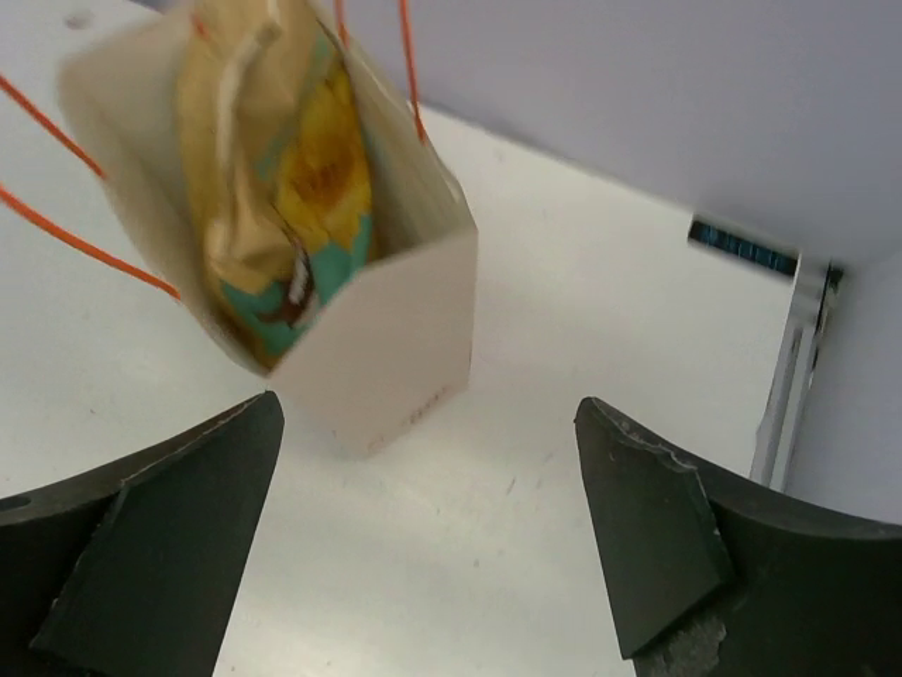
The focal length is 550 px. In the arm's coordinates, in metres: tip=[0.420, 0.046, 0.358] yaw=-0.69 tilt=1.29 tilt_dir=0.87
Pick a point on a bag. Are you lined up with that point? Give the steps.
Bag: at (384, 353)
Spot straight below the gripper: (426, 524)
Error right in the picture ≈ -0.025 m
Error up in the picture ≈ 0.068 m
Picture right, in the arm's axes = (cos(yaw), sin(yaw)) = (cos(-0.69), sin(-0.69)) = (0.771, -0.637)
Picture up, in the arm's axes = (-sin(yaw), cos(yaw)) = (0.637, 0.771)
Move = error right × picture right + error up × picture up = -0.025 × (0.771, -0.637) + 0.068 × (0.637, 0.771) = (0.024, 0.068) m
Target = tip + move = (0.420, 0.046) + (0.024, 0.068) = (0.444, 0.114) m
Distance to move = √(0.024² + 0.068²) = 0.072 m
Lined up (within 0.02 m)? 0.072 ≥ 0.02, so no
